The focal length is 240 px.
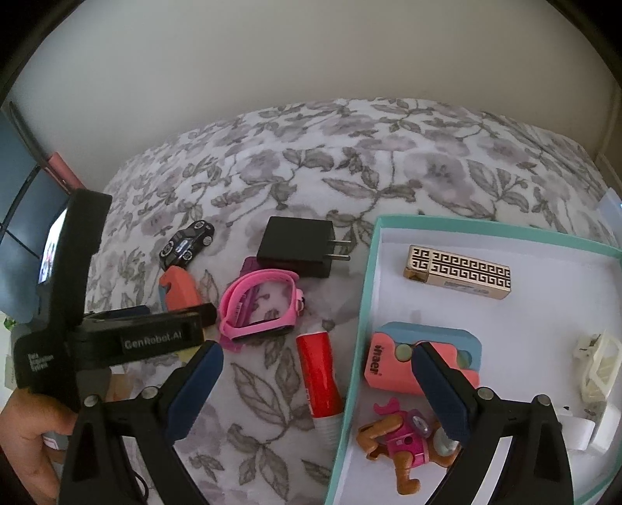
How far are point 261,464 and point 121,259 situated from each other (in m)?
0.342

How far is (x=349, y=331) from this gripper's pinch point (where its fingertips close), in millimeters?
39

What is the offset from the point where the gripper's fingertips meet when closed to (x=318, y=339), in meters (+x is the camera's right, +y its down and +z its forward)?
(0.001, 0.002, 0.009)

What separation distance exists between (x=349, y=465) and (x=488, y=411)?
10.5 cm

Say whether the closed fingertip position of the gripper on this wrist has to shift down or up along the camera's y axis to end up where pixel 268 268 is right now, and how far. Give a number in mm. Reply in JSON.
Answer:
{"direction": "up", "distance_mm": 41}

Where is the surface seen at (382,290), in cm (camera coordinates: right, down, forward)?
(4.7, 1.1, 16.4)

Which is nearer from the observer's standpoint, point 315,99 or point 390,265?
point 390,265

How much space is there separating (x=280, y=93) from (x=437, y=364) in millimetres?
495

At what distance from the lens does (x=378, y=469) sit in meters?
0.109

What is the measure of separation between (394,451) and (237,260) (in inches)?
7.73

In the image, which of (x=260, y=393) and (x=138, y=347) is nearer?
(x=138, y=347)

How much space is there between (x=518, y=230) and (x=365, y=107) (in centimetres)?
28.5

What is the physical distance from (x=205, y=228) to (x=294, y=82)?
33.9cm

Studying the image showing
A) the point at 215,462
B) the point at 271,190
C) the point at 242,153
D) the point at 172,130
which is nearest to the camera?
the point at 215,462

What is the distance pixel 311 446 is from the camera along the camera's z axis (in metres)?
0.129

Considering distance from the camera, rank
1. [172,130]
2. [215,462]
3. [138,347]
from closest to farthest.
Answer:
[138,347], [215,462], [172,130]

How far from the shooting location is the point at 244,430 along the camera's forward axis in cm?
14.3

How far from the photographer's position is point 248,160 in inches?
11.47

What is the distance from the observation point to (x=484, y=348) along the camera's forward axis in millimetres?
125

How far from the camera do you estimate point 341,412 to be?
0.406 feet

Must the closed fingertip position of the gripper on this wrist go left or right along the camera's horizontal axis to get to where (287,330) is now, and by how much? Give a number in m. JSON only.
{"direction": "left", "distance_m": 0.020}

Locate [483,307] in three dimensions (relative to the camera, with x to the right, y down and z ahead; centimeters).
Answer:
(11.8, 2.4, 13.7)

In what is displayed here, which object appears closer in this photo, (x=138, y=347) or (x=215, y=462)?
(x=138, y=347)

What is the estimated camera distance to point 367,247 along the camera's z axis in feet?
0.613

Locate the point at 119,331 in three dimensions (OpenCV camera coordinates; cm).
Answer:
(-9.8, 2.9, 8.7)

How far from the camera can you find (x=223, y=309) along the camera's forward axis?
0.533ft

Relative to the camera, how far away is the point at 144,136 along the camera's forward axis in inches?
19.96
